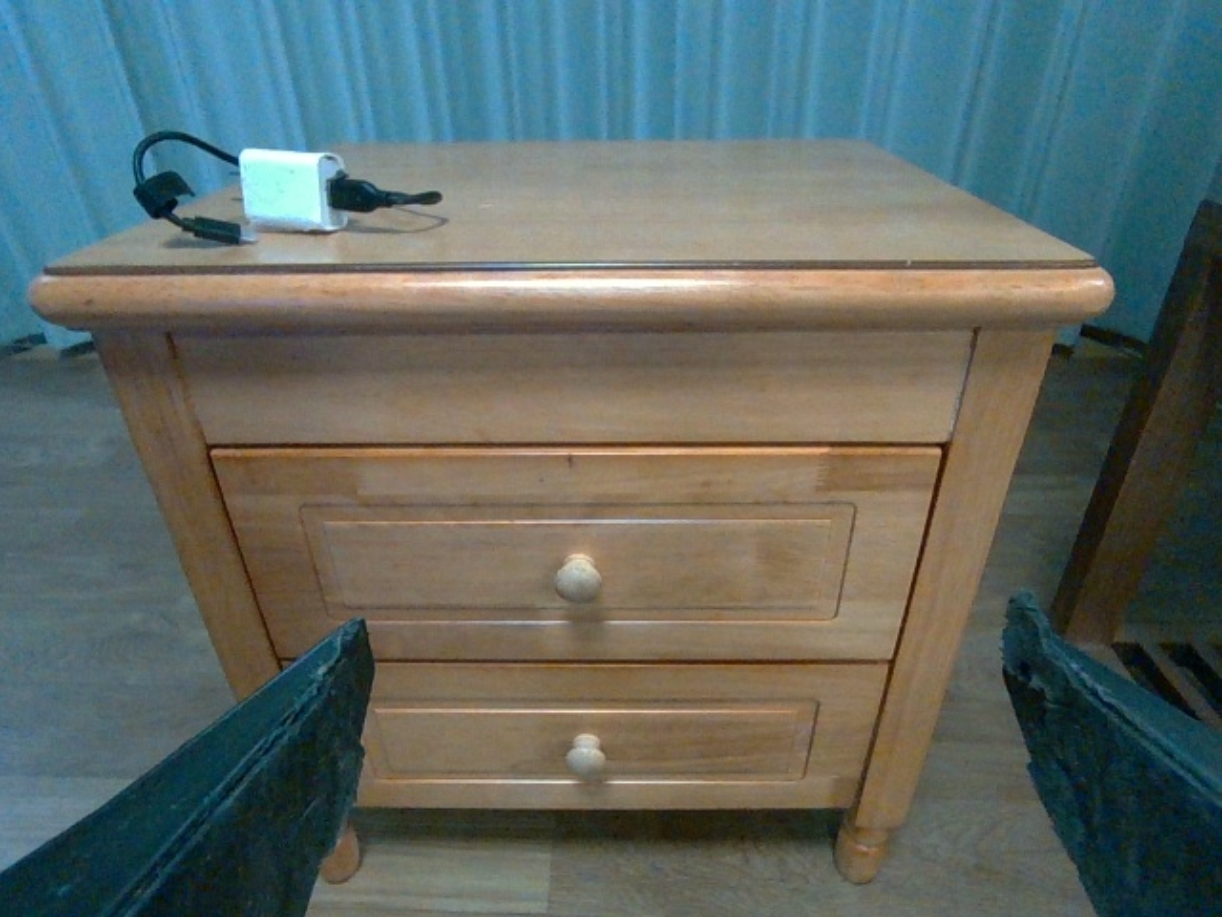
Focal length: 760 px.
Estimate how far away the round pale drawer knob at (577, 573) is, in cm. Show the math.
Real size ≈ 2.6 cm
Edges: (577, 554), (577, 602)
Size in pixels = 602 - 554 = 48 px
Depth = focal length × real size / size in pixels = 760 × 2.6 / 48 = 41.2 cm
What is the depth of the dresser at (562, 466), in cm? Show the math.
Real size ≈ 46.0 cm
Edges: (119, 397), (991, 533)
Size in pixels = √((991 - 119)² + (533 - 397)²) = 883 px
Depth = focal length × real size / size in pixels = 760 × 46.0 / 883 = 39.6 cm
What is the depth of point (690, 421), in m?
0.38
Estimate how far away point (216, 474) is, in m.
0.40
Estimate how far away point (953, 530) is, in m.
0.41
